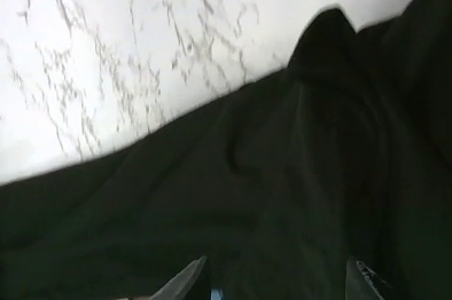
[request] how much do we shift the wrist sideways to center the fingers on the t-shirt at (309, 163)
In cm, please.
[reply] right 1.3cm
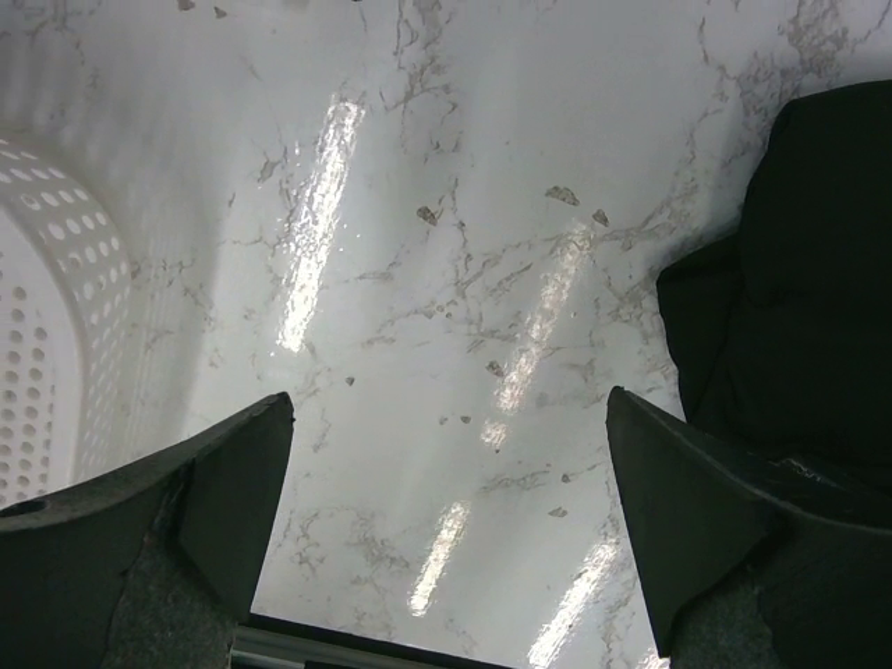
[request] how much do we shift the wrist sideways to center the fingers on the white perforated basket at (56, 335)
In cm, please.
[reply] left 12.5cm
